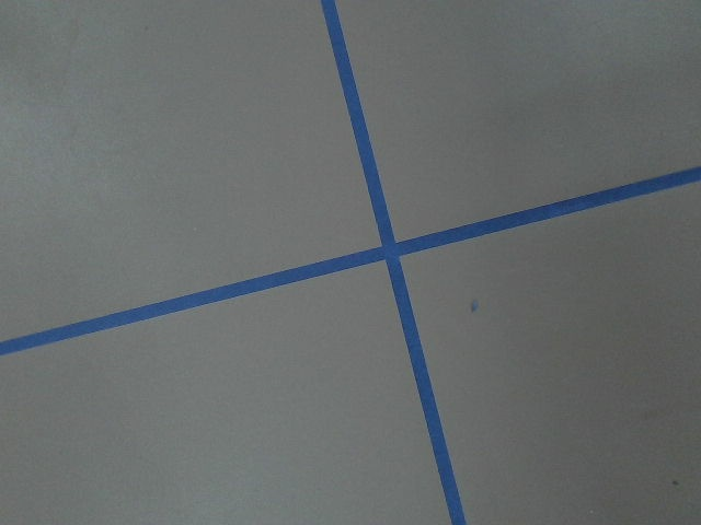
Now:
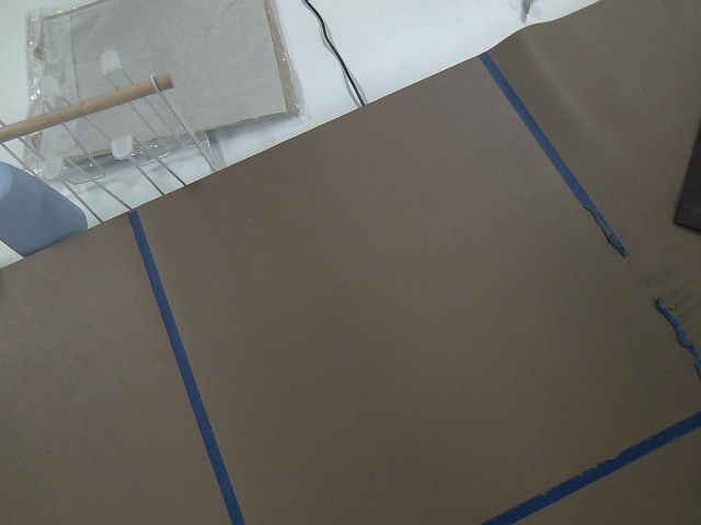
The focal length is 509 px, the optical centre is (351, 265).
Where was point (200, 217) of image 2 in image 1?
out of view
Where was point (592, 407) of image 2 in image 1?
out of view
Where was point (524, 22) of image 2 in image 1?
out of view
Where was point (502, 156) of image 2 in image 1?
out of view
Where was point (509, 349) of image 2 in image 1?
out of view
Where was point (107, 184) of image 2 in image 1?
out of view
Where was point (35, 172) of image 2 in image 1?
out of view
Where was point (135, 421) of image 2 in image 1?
[249, 15]
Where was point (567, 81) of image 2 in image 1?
out of view
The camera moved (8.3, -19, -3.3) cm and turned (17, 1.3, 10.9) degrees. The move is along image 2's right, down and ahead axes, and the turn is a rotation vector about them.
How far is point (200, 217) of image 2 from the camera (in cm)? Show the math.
Match in image 1: out of view, so can't triangulate
Depth by eye ≈ 50.9 cm
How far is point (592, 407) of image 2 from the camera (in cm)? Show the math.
Match in image 1: out of view, so can't triangulate
Depth by eye ≈ 42.4 cm
